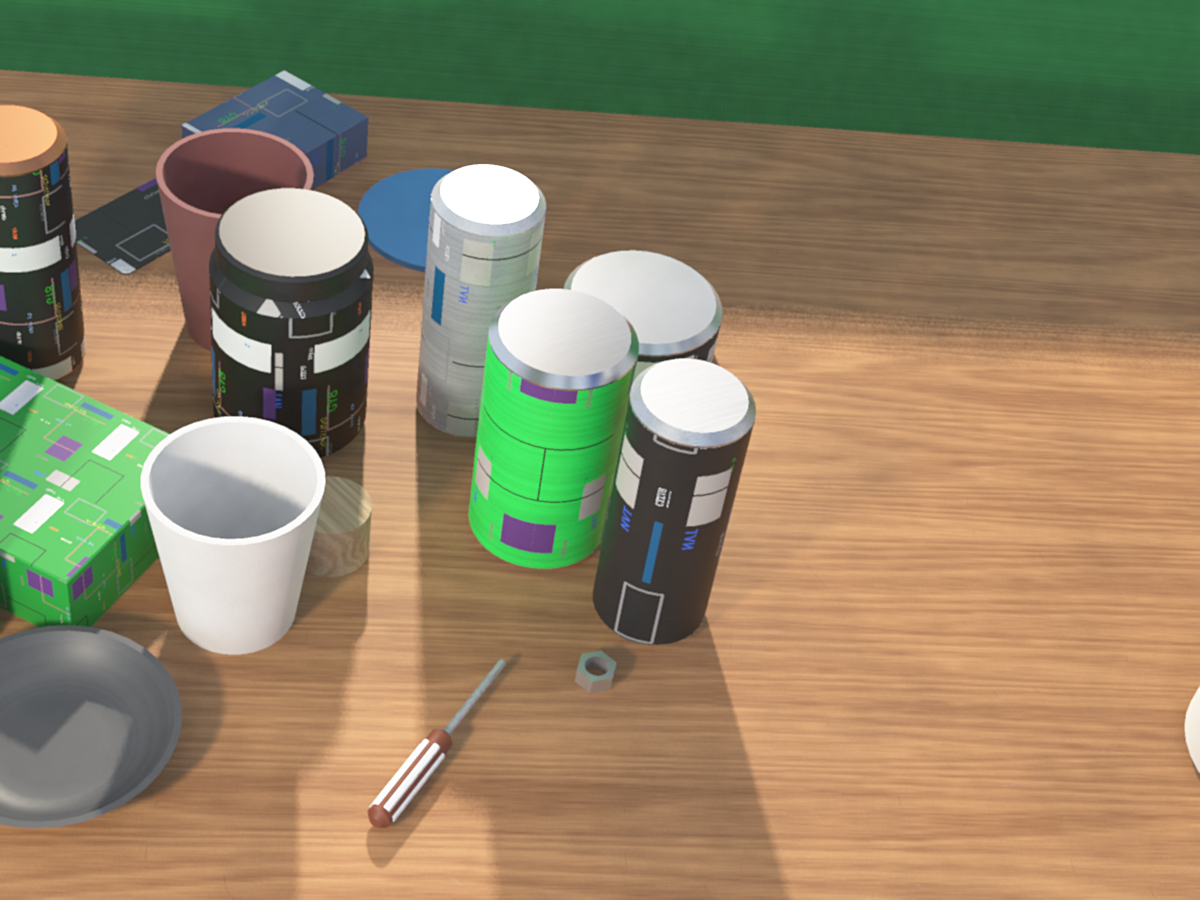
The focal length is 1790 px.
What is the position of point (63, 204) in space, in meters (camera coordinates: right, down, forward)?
(-0.248, -0.113, 0.828)

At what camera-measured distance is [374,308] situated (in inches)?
37.93

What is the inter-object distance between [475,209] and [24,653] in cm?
27.5

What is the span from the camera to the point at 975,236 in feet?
3.552

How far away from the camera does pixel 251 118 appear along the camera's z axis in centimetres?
102.3

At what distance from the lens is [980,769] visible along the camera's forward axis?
0.791 m

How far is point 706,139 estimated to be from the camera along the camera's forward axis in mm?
1121

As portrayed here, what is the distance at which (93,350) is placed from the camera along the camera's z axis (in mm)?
912

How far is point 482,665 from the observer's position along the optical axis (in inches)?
31.38

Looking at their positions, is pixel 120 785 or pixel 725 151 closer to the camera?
pixel 120 785

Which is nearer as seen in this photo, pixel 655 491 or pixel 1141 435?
pixel 655 491

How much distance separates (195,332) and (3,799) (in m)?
0.289

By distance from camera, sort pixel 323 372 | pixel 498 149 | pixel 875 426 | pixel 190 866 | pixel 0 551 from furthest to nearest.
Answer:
pixel 498 149, pixel 875 426, pixel 323 372, pixel 0 551, pixel 190 866

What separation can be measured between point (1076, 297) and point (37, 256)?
583mm

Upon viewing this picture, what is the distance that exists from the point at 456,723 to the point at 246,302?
21.0 cm

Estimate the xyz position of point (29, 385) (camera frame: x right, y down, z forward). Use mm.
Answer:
(-263, -30, 829)

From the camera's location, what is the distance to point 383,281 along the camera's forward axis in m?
0.981

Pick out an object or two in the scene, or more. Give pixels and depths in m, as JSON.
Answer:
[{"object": "can", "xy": [472, 284], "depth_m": 0.828}, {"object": "cylinder", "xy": [340, 529], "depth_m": 0.806}]
